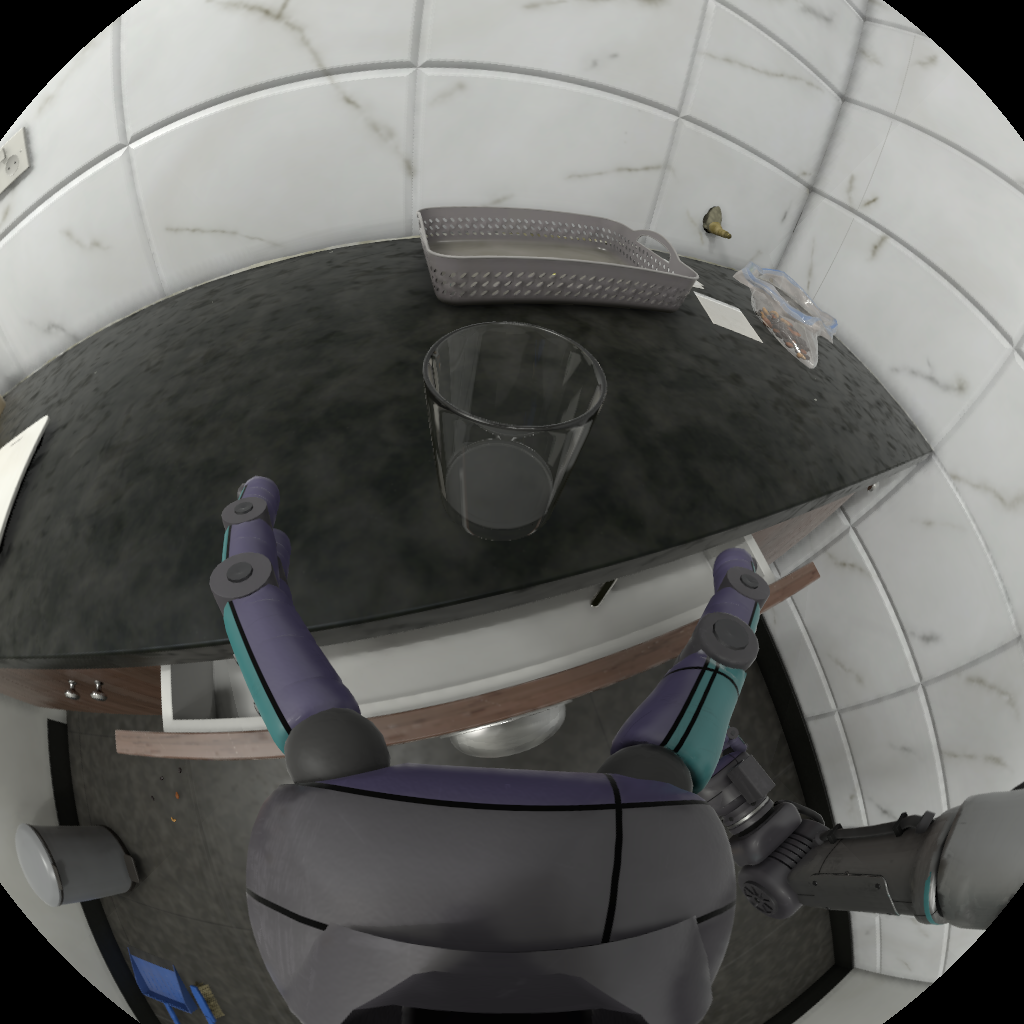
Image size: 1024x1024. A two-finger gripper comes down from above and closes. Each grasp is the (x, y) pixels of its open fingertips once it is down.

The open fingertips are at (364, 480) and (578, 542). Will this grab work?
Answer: No

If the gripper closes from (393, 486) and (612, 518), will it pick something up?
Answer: No

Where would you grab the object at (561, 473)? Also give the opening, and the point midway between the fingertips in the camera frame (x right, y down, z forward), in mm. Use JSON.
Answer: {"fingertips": [[418, 405], [600, 431]], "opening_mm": 90, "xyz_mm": [-1, -46, 179]}

